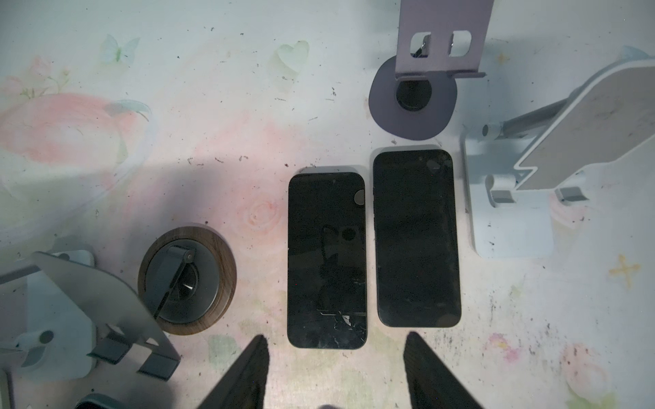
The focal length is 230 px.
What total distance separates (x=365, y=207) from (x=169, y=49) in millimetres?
271

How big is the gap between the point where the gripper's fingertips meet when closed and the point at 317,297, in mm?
117

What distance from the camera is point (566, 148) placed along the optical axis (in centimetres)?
13.8

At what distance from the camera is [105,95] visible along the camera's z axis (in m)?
0.254

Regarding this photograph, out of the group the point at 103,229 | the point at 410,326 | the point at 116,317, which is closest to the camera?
the point at 116,317

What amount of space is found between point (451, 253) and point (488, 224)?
4.1 centimetres

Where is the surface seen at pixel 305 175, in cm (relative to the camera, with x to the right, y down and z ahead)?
(-2.3, -3.3, 22.3)

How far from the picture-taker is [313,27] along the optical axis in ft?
0.810

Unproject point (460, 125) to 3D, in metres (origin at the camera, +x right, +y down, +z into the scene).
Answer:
(0.128, -0.078, 0.225)

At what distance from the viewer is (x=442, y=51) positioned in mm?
163

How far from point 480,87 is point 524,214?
0.122 m

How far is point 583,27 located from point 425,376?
0.350m

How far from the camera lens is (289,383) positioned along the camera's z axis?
0.208 meters

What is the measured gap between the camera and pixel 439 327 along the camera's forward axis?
0.206 m

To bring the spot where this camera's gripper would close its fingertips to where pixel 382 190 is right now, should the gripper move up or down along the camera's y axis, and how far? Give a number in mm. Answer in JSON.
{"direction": "up", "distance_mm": 69}

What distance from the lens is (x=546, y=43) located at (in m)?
0.230

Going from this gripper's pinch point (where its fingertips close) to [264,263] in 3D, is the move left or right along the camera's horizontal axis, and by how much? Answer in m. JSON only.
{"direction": "left", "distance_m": 0.064}

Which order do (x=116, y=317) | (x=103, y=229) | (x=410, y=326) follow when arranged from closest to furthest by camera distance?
(x=116, y=317) → (x=410, y=326) → (x=103, y=229)

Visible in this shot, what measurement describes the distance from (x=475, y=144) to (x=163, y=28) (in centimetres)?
35.2

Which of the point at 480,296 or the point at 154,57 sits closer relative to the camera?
the point at 480,296

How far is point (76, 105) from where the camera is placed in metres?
0.255

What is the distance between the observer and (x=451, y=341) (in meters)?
0.204

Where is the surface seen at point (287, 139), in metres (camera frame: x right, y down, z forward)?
(-0.043, -0.068, 0.234)

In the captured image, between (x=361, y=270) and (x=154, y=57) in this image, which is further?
(x=154, y=57)

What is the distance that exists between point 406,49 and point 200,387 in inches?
12.41

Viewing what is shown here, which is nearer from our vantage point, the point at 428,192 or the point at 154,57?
the point at 428,192

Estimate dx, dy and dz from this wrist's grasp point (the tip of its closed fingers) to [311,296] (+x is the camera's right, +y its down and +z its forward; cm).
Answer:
(-1.7, 2.1, 11.5)
